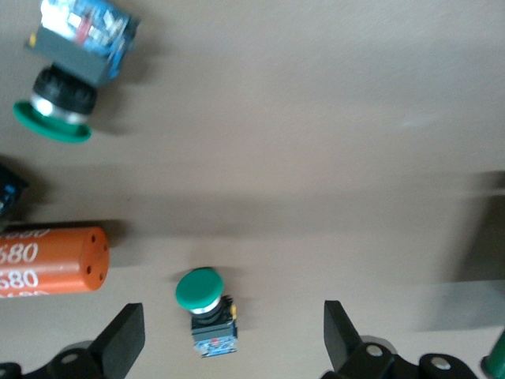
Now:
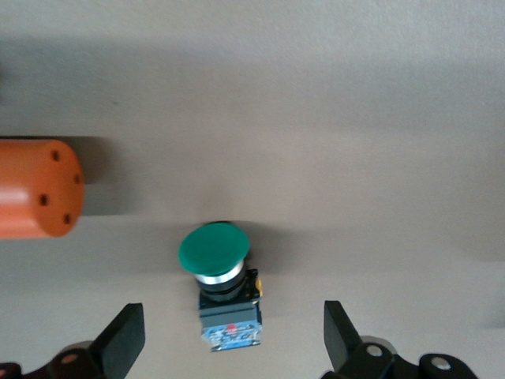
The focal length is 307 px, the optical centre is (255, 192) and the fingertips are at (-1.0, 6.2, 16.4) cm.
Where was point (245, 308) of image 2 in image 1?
[224, 327]
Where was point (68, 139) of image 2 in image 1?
[98, 223]
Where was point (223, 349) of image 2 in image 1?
[210, 355]
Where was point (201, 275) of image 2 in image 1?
[191, 308]
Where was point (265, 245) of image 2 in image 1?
[239, 281]
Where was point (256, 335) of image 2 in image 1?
[233, 345]
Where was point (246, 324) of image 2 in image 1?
[225, 338]
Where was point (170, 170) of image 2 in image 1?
[167, 236]
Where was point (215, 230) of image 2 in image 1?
[200, 275]
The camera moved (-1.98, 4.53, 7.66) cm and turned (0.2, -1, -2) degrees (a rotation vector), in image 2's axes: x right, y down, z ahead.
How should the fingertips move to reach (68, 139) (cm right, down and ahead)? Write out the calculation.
Match in image 1: (98, 223)
Lens distortion: small
Corrected for the turn = (98, 223) rotated by (-0.2, 1, 2) degrees = (104, 218)
Disparity in y = 218 − 139 = 79 px
Pixels from centre = 218 − 192 = 26 px
Depth = (focal length × move down − pixels from centre × move ahead) ÷ disparity = (307 × 4.53 − 26 × 7.66) ÷ 79 = (1390.71 − 199.16) ÷ 79 = 1191.55 ÷ 79 = 15.1 cm
Right of the camera = (x − centre x) × depth ÷ focal length = (68 − 255) × 15.1 ÷ 307 = -9.2 cm
Down from the camera = (y − centre y) × depth ÷ focal length = (139 − 192) × 15.1 ÷ 307 = -2.6 cm
Offset = (right, down, depth) − fingertips = (-9.2, -2.6, 15.1) − (-1.0, 6.2, 16.4) = (-8.2, -8.8, -1.3) cm
Between the fingers? no
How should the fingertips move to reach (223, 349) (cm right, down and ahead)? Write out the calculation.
Match in image 1: (210, 355)
Lens distortion: small
Corrected for the turn = (210, 355) rotated by (-0.2, 1, 2) degrees = (210, 354)
Disparity in x = 210 − 223 = -13 px
Pixels from centre = 210 − 255 = -45 px
Depth = (focal length × move right − pixels from centre × move ahead) ÷ disparity = (307 × (-1.98) − (-45) × 7.66) ÷ (-13) = (-607.86 − (-344.7)) ÷ (-13) = -263.16 ÷ (-13) = 20.2 cm
Right of the camera = (x − centre x) × depth ÷ focal length = (223 − 255) × 20.2 ÷ 307 = -2.1 cm
Down from the camera = (y − centre y) × depth ÷ focal length = (349 − 192) × 20.2 ÷ 307 = 10.3 cm
Offset = (right, down, depth) − fingertips = (-2.1, 10.3, 20.2) − (-1.0, 6.2, 16.4) = (-1.1, 4.1, 3.8) cm
Between the fingers? no
